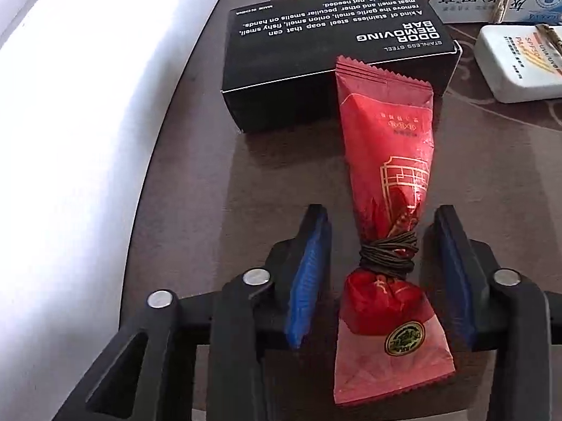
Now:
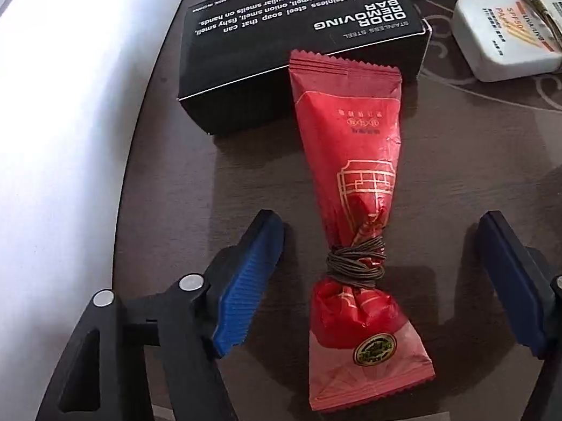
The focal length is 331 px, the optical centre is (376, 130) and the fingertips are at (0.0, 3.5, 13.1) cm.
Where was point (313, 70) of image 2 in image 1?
[357, 76]
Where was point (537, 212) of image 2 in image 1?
[549, 223]
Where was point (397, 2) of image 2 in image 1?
[431, 23]
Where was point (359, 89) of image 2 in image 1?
[397, 97]
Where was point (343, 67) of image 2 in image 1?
[382, 76]
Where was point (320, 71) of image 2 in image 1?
[363, 78]
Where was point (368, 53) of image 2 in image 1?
[405, 66]
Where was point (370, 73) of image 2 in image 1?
[406, 84]
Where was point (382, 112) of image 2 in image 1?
[418, 119]
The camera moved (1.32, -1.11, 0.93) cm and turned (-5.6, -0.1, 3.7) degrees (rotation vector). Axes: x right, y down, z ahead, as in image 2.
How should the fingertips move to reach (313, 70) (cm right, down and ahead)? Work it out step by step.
Same point in image 1: (357, 76)
Lens distortion: small
With the camera's turn undone = (357, 76) rotated by (5.6, 0.1, -3.7) degrees = (353, 44)
Shift in x = 353 − 313 = 40 px
Pixels from centre = 353 − 376 = -23 px
Depth = (focal length × move right − pixels from centre × move ahead) / shift = (331 × 1.32 − (-23) × 0.93) / 40 = (436.92 − (-21.39)) / 40 = 458.31 / 40 = 11.5 cm
Right of the camera = (x − centre x) × depth / focal length = (313 − 376) × 11.5 / 331 = -2.2 cm
Down from the camera = (y − centre y) × depth / focal length = (70 − 130) × 11.5 / 331 = -2.1 cm
From the fingertips = (right, down, depth) − fingertips = (-2.2, -2.1, 11.5) − (0.0, 3.5, 13.1) = (-2.2, -5.6, -1.6) cm
Would the fingertips close on that exact spot? no
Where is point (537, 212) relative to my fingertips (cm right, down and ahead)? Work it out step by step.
Same point in image 1: (549, 223)
Lens distortion: large, but it mostly cancels out here
With the camera's turn undone = (549, 223) rotated by (5.6, 0.1, -3.7) degrees = (551, 178)
Shift in y = 178 − 212 = -34 px
Pixels from centre = 178 − 130 = 48 px
Depth = (focal length × move down − pixels from centre × move ahead) / shift = (331 × (-1.11) − 48 × 0.93) / (-34) = (-367.41 − 44.64) / (-34) = -412.05 / (-34) = 12.1 cm
Right of the camera ≈ 6.6 cm
Down from the camera ≈ 3.3 cm
From the fingertips = (right, down, depth) − fingertips = (6.6, 3.3, 12.1) − (0.0, 3.5, 13.1) = (6.6, -0.2, -1.0) cm
Would the fingertips close on that exact spot? no
